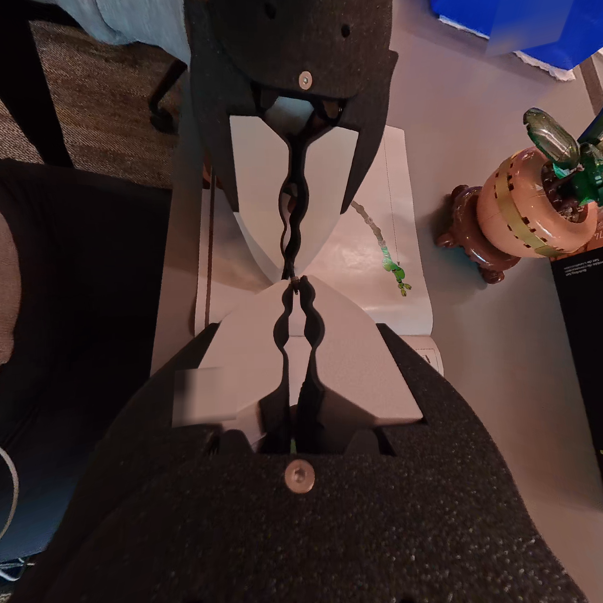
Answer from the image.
how far apart pixel (330,29) and pixel (20,407)
Answer in millimeters.
Answer: 310mm
how far apart pixel (10,219) and pixel (473,27)
Answer in millimeters.
Answer: 537mm
how far apart pixel (348,32) and pixel (10,492)
Answer in millimeters.
Answer: 365mm
What is the distance between the camera and pixel (330,29), in millimeters?
Answer: 100mm
Where along the depth axis is pixel (10,492), counting from the camera, in millimeters?
Answer: 195mm
What distance is pixel (473,27) from the camera at, in millimeters?
Answer: 318mm
Which one is less deep in the scene, pixel (20,407) or pixel (486,597)?
Answer: pixel (486,597)
Could you figure out which of pixel (348,32) and pixel (10,219) is farther away?
Answer: pixel (10,219)
